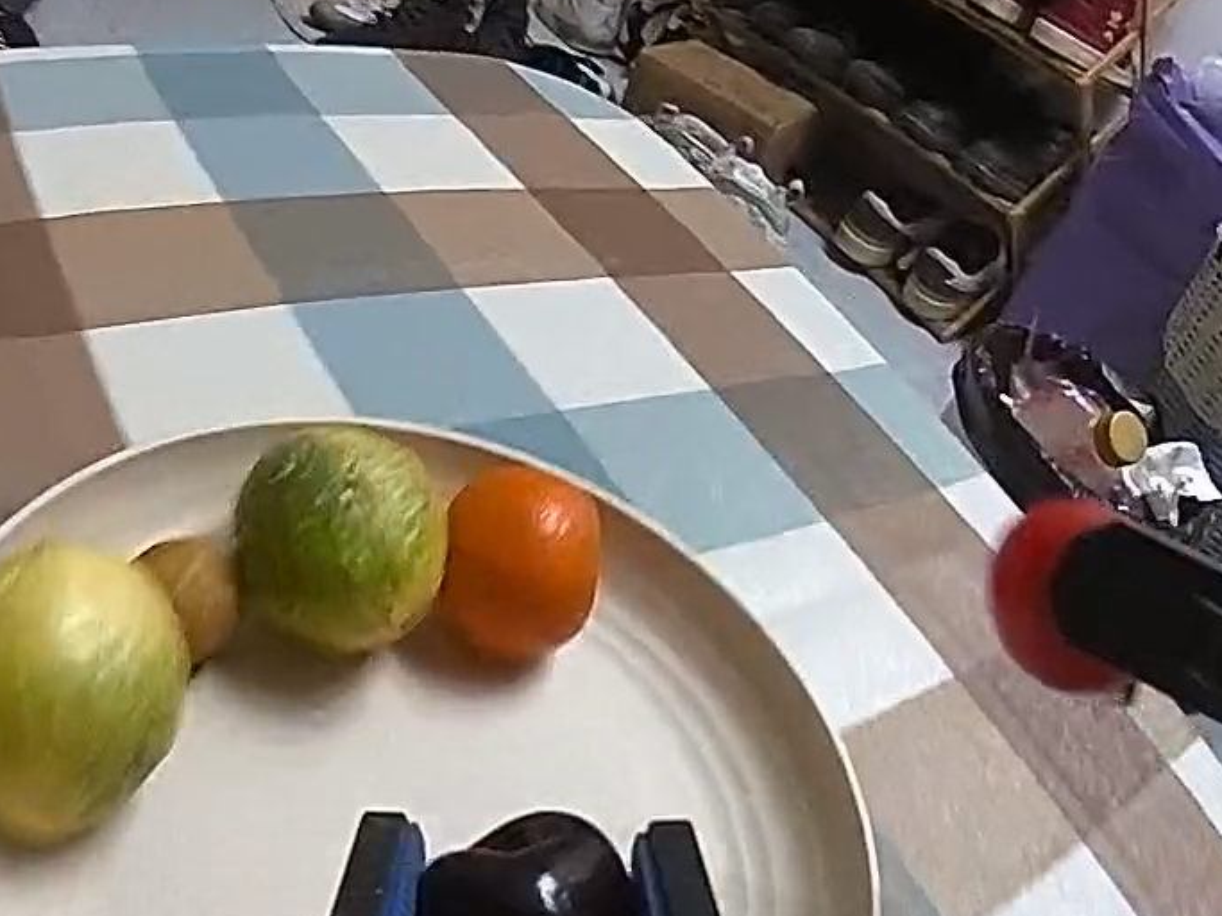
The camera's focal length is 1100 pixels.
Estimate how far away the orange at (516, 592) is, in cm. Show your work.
True span ≈ 4.5 cm
Edge pixels: (504, 670), (536, 470)
Apparent span = √((536 − 504)² + (670 − 470)²) = 203 px
Depth = focal length × true span / apparent span = 1100 × 4.5 / 203 = 24.4 cm
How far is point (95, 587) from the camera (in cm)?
18.1
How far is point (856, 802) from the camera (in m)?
0.23
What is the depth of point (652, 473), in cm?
33.4
